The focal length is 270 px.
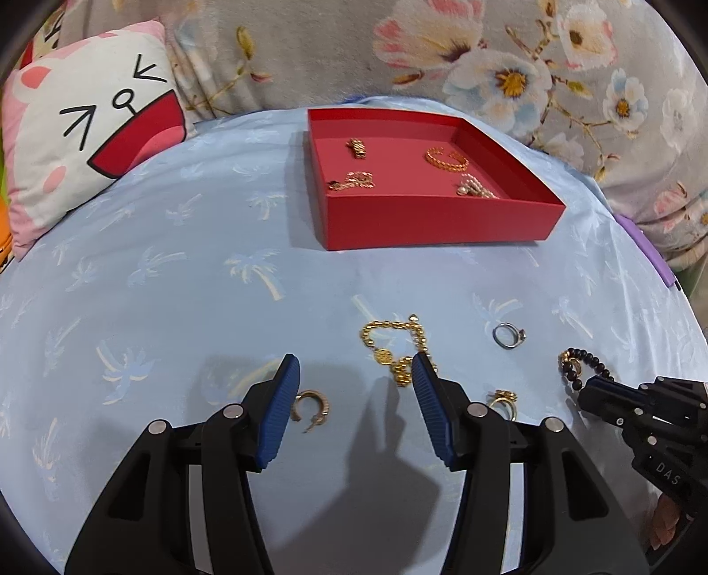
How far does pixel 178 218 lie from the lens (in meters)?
0.21

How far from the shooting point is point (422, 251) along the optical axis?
0.702 feet

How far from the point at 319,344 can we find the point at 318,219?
122mm

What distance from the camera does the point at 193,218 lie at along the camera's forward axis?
213 mm

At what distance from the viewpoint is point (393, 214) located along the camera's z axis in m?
0.18

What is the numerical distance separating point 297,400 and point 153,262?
0.16 metres

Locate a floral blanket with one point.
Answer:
(552,66)

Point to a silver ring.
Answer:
(508, 335)

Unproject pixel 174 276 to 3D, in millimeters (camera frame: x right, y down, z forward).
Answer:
(-129, -7, 164)

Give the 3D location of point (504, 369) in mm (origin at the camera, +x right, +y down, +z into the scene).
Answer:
(94, 52, 146)

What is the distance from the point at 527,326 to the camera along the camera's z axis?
0.17m

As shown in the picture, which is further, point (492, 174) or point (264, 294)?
point (492, 174)

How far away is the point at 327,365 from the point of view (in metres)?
0.14

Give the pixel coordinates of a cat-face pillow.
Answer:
(89, 128)

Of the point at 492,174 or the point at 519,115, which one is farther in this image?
the point at 519,115

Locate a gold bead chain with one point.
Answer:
(393, 345)

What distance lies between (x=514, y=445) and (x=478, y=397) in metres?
0.07

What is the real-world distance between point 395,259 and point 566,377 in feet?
0.52

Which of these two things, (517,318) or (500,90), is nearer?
(517,318)

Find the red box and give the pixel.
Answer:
[434,217]

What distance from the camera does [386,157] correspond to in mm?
318

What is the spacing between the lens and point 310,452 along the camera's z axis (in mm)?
106

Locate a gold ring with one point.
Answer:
(505, 400)
